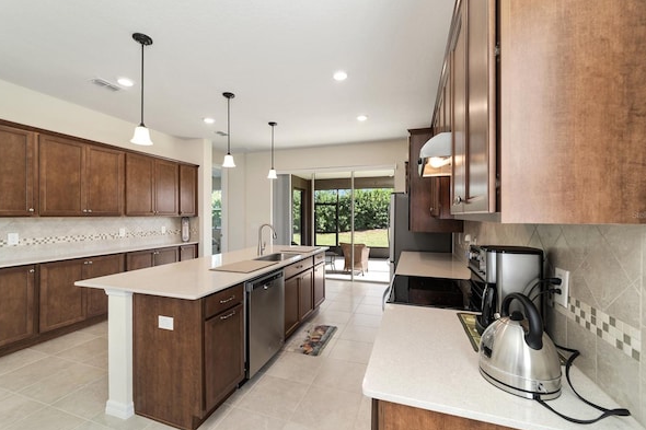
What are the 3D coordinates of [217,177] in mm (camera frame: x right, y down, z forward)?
(-2579, -908, 6923)

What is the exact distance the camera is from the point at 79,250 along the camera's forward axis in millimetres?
3697

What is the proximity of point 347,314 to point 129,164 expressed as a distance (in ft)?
12.3

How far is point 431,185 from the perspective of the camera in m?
2.94

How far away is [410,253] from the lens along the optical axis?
3.81 m

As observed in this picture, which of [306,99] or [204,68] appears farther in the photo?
[306,99]

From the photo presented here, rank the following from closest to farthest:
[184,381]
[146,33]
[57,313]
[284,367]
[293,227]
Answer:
[184,381] < [146,33] < [284,367] < [57,313] < [293,227]

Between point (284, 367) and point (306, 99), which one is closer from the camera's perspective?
point (284, 367)

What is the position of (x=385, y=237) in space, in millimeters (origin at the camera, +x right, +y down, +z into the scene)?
(1342, 491, 6086)

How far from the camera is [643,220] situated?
0.72 meters

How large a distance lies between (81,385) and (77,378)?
0.57 ft

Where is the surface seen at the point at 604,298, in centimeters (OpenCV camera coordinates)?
(87, 26, 88)

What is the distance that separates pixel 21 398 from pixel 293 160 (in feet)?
16.5

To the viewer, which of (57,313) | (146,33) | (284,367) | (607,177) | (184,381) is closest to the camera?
(607,177)

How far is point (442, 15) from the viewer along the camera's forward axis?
2014mm

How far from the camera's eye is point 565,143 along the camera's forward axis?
2.44ft

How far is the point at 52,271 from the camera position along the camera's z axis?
3.07 meters

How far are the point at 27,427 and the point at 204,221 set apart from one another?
3613mm

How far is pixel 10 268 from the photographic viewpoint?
108 inches

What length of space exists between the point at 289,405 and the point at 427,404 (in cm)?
161

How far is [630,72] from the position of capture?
720 mm

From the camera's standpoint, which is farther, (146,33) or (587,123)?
(146,33)

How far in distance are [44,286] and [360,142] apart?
506 centimetres
